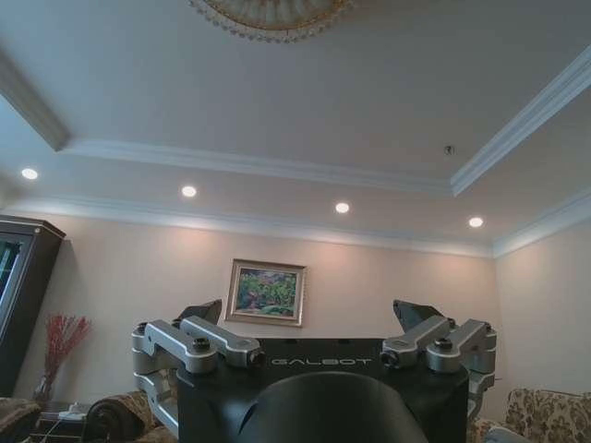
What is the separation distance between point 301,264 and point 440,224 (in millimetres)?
1579

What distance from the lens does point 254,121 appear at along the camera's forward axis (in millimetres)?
2699

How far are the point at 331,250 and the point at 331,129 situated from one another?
5.515ft

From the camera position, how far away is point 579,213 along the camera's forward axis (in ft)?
10.245

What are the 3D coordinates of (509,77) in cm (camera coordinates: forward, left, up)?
(211.7, -129.1, 86.2)

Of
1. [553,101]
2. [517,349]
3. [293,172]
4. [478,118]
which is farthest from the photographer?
[517,349]

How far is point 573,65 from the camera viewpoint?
6.496 feet

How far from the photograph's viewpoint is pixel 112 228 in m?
3.910

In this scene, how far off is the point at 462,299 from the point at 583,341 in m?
1.166

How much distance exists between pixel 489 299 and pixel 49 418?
167.26 inches

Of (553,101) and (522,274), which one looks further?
(522,274)

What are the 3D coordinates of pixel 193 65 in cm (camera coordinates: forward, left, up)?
(223.1, 60.6, 97.9)

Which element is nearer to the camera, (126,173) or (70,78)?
(70,78)

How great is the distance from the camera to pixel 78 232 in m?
3.857

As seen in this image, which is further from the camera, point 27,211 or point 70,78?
point 27,211

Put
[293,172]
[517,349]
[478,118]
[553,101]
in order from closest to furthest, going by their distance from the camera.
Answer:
[553,101] → [478,118] → [293,172] → [517,349]

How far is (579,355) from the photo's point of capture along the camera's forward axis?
2.979 metres

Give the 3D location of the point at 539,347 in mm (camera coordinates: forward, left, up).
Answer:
(3397, -2365, -1183)

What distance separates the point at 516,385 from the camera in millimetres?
3556

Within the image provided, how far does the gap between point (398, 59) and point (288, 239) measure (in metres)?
2.383

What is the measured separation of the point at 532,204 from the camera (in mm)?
3341

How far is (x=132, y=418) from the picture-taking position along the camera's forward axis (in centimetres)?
251.3

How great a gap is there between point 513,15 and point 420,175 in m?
1.597
